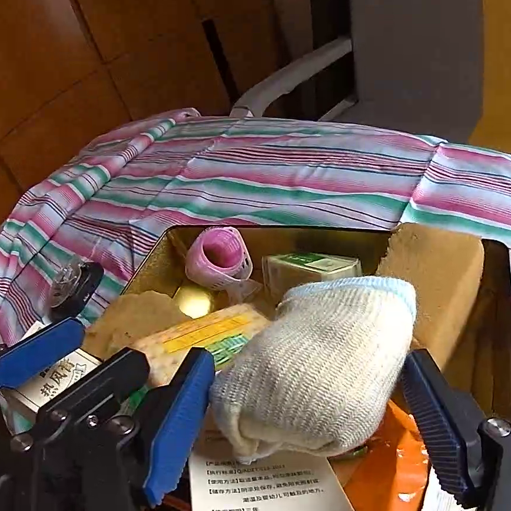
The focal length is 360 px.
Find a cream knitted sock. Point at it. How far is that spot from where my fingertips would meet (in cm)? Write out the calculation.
Where the fingertips would meet: at (310, 358), depth ≈ 12.9 cm
Cream knitted sock: at (313, 382), depth ≈ 9.4 cm
Ahead = object depth - fingertip depth = 9.4 - 12.9 = -3.5 cm
Right of the fingertips ≈ 0.1 cm
Down from the fingertips ≈ -0.3 cm
Total distance = √(ahead² + right² + down²) = √((-3.5)² + 0.1² + (-0.3)²) = 3.5 cm
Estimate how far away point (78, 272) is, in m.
0.35
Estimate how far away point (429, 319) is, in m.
0.16
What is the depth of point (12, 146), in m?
0.65
